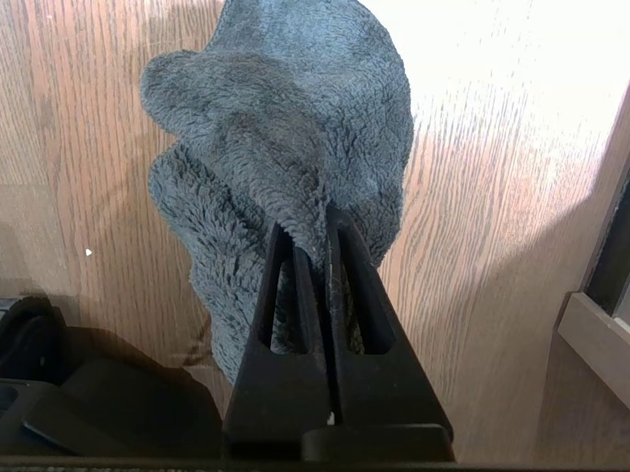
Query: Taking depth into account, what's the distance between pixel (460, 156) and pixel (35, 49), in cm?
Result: About 44.8 centimeters apart.
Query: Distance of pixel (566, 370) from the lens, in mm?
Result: 604 millimeters.
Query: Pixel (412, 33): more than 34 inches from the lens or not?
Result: No
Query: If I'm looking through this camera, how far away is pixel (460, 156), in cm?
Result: Estimated at 46.6 centimeters.
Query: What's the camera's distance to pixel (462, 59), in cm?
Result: Approximately 42.5 centimeters.
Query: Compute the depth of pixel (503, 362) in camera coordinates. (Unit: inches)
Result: The depth is 23.3 inches.
